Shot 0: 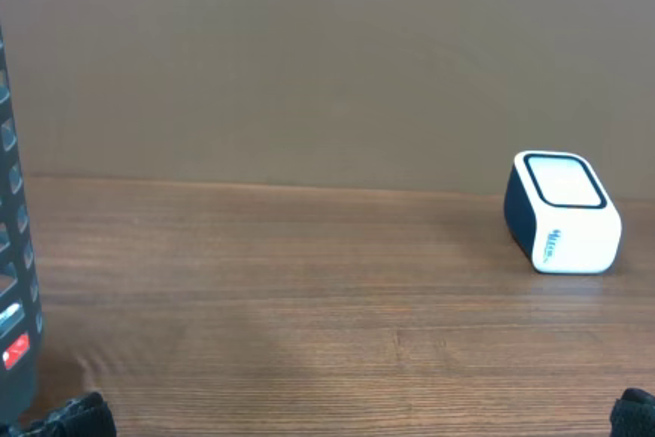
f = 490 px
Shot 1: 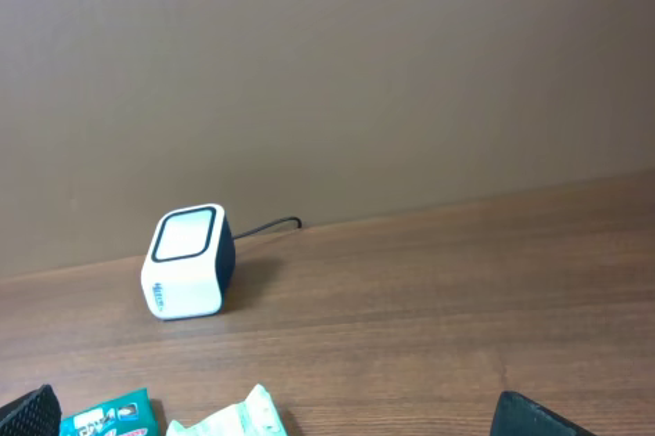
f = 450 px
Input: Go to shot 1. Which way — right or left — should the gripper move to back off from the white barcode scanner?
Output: right
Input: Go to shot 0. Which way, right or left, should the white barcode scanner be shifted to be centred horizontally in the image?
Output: left
